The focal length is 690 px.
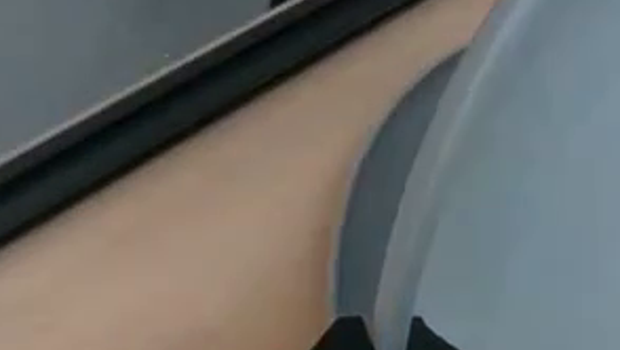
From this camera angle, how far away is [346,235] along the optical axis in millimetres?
255

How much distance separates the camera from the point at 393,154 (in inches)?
10.74

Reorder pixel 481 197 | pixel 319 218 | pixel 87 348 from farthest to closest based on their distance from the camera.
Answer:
pixel 319 218
pixel 87 348
pixel 481 197

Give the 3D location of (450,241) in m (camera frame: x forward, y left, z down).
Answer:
(0.106, -0.022, 0.010)

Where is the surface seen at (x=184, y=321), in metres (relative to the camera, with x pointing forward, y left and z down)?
(0.245, 0.046, 0.053)

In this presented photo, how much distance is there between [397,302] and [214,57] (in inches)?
7.56

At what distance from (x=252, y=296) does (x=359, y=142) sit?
8.0cm

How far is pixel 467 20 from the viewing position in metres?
0.322

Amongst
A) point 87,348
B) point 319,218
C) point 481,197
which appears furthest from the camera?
point 319,218

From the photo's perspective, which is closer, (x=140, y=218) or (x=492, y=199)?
(x=492, y=199)

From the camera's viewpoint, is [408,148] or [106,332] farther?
[408,148]

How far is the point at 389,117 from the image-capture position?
0.277 m

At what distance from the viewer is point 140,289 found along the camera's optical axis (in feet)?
0.807

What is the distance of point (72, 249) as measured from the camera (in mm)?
246

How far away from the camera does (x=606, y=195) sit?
116mm

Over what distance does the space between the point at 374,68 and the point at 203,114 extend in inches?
3.23

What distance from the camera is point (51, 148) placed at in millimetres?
242

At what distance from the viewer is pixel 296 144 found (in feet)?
0.921

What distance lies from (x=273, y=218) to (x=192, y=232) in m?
0.032

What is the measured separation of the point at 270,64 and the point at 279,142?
0.031 m

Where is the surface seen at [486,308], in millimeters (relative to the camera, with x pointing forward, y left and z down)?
(112, -29, 22)

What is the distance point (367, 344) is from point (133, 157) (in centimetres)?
17.9
